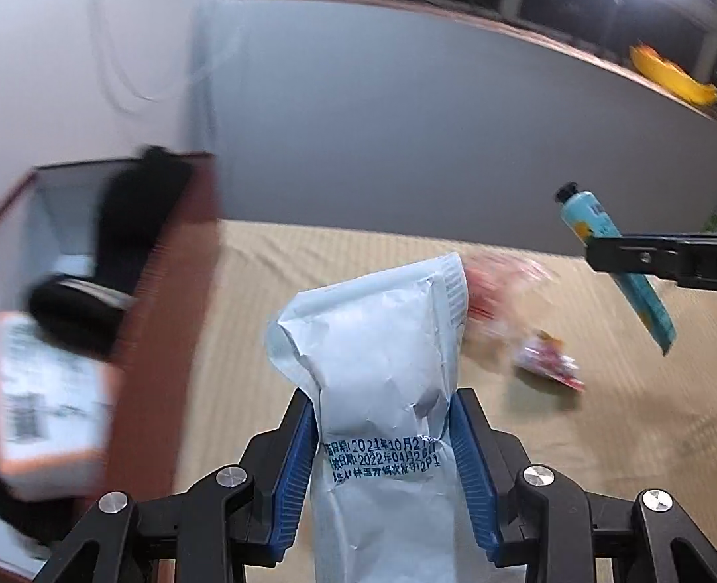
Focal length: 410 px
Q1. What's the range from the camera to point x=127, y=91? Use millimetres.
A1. 396 millimetres.

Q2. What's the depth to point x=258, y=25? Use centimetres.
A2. 54.0 centimetres.

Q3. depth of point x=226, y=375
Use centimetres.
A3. 27.1 centimetres.

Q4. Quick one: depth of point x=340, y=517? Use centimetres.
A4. 10.5 centimetres.

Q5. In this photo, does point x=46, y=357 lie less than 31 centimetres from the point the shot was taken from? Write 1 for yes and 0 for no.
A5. 1

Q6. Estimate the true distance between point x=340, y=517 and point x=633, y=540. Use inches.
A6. 3.1 inches.

